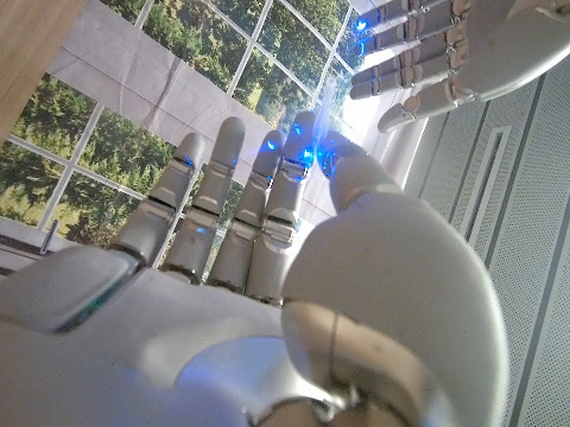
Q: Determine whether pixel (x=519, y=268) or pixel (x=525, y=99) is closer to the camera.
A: pixel (x=519, y=268)
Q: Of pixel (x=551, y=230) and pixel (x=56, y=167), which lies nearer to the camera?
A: pixel (x=56, y=167)
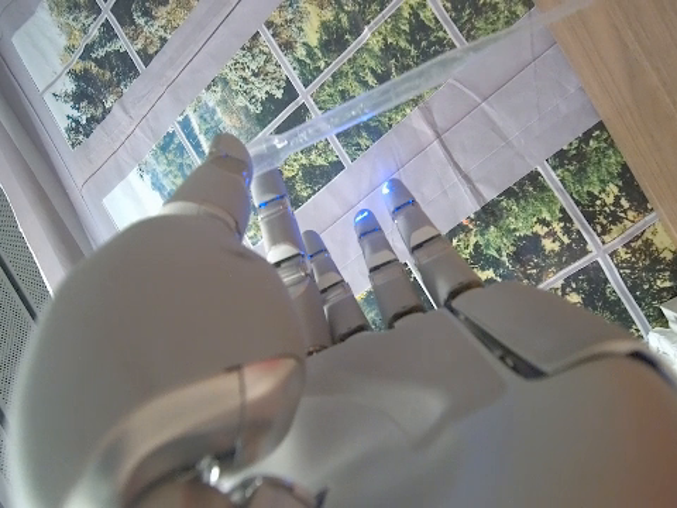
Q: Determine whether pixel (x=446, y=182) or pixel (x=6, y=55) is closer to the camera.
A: pixel (x=446, y=182)
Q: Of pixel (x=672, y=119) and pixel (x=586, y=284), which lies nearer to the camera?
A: pixel (x=672, y=119)
